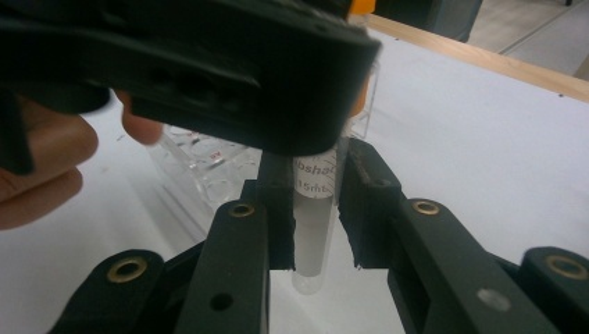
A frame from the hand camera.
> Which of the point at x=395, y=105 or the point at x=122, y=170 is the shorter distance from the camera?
The point at x=122, y=170.
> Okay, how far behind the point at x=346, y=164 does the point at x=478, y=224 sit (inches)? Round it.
5 inches.
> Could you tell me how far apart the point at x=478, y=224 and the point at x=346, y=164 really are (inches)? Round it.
7 inches.
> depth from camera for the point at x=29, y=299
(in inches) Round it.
7 inches.
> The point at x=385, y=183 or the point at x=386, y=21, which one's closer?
The point at x=385, y=183.
